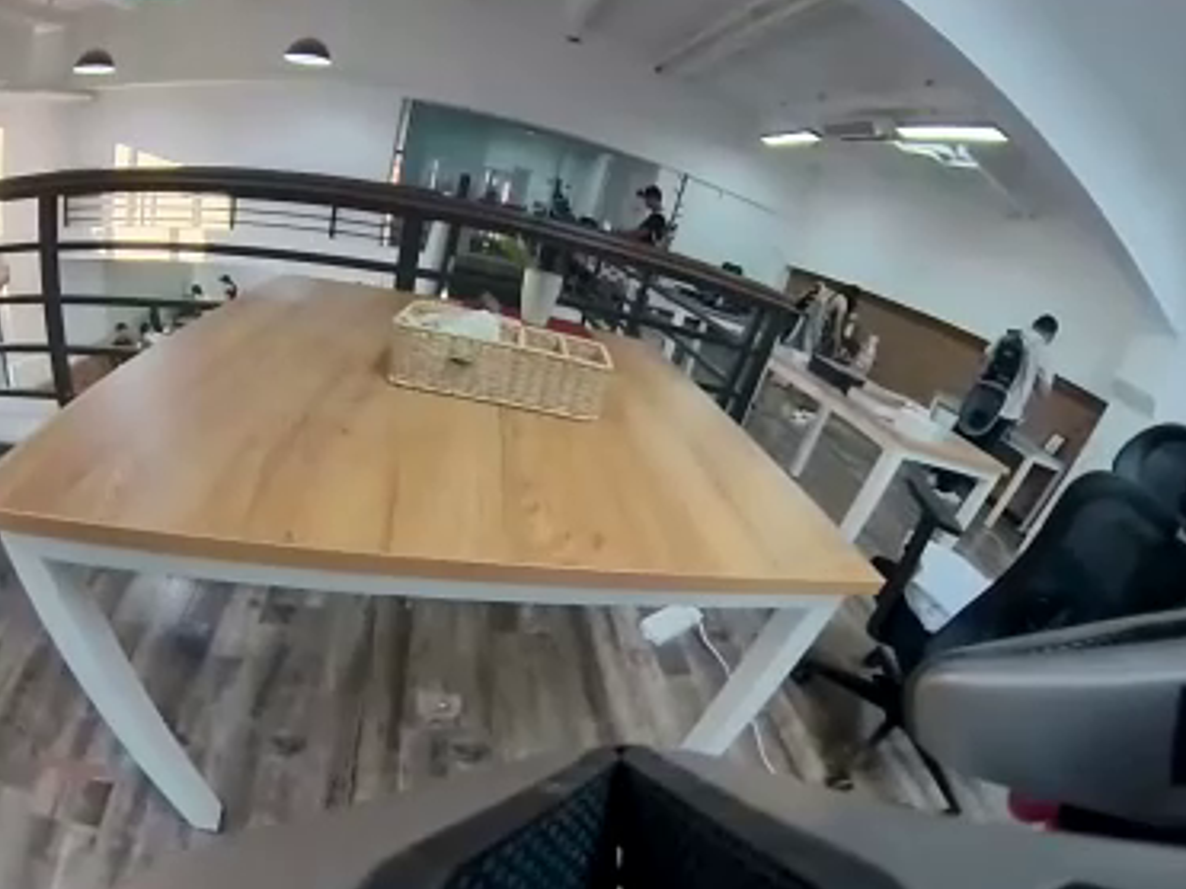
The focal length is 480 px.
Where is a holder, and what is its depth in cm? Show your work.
Pixel: (503, 359)
Edges: (393, 338), (607, 381)
Span in the image = √((607 - 393)² + (381 - 338)²) = 218 px
Actual span ≈ 29.4 cm
Depth = focal length · actual span / span in the image = 480 · 29.4 / 218 = 64.7 cm
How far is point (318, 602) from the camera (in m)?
1.129
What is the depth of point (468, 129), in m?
4.726
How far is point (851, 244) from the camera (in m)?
4.986
